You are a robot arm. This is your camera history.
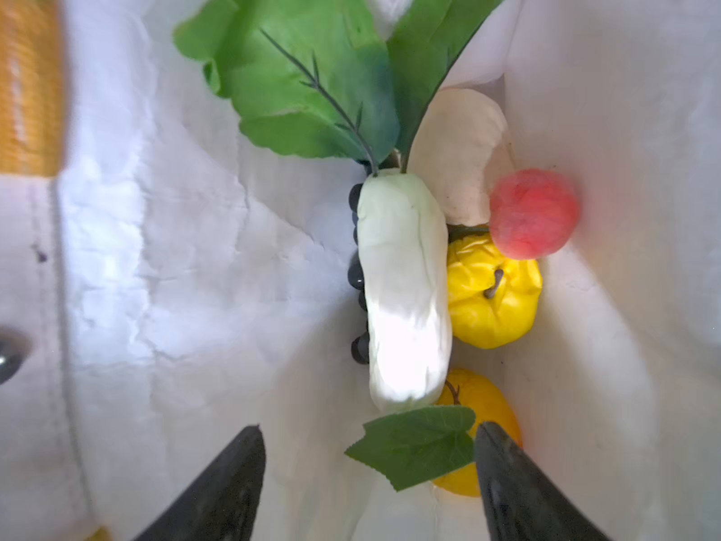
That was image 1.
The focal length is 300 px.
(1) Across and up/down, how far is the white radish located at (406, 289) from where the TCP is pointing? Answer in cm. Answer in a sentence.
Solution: Aiming the tool tip at the white radish located at (406, 289) without moving forward requires 1.6 centimetres right and 2.4 centimetres up.
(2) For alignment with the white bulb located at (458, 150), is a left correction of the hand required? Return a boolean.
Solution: False
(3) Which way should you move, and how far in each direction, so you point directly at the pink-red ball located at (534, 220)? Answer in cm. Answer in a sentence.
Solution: To center the pink-red ball located at (534, 220) on the tool axis, the gripper moves 7.3 centimetres right and 4.6 centimetres up.
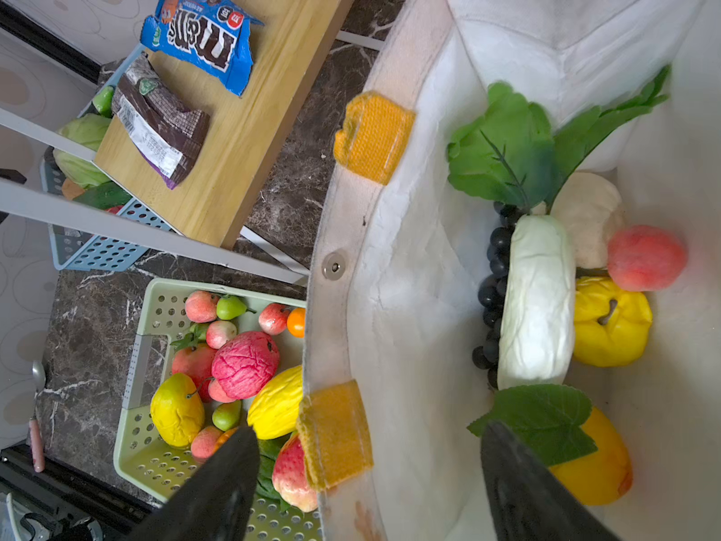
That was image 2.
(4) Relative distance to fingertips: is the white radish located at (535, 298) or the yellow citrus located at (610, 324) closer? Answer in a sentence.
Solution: Of the white radish located at (535, 298) and the yellow citrus located at (610, 324), the one with less distance to the fingertips is the white radish.
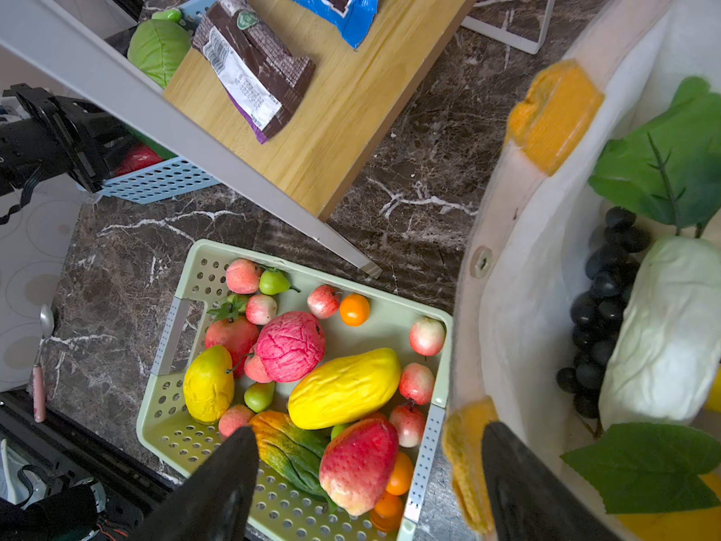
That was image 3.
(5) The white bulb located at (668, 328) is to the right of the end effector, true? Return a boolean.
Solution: True
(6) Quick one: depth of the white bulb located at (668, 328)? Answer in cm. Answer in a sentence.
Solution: The depth of the white bulb located at (668, 328) is 16.9 centimetres.
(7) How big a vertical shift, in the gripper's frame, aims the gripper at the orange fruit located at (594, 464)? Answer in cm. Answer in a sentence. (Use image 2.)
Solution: According to the wrist camera, the orange fruit located at (594, 464) sits relative to the claw's center line at 10.7 centimetres down.
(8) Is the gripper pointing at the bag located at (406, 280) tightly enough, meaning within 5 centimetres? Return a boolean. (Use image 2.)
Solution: True
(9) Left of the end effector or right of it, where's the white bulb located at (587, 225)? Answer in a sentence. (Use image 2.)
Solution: With respect to the fingers, the white bulb located at (587, 225) is located on the right.
